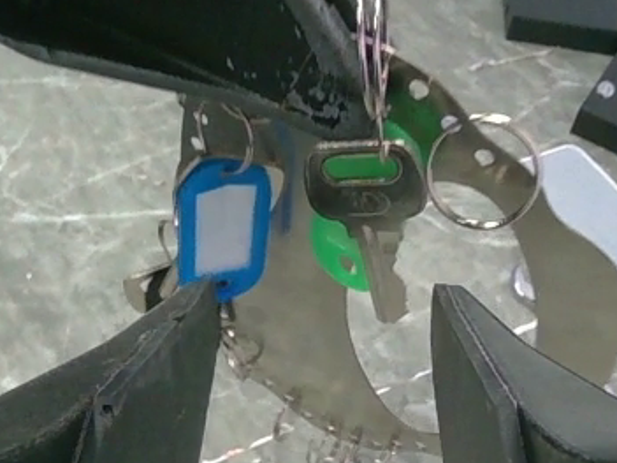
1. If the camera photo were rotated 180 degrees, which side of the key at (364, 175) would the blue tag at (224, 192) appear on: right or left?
right
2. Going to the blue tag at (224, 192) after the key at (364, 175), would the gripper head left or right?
left
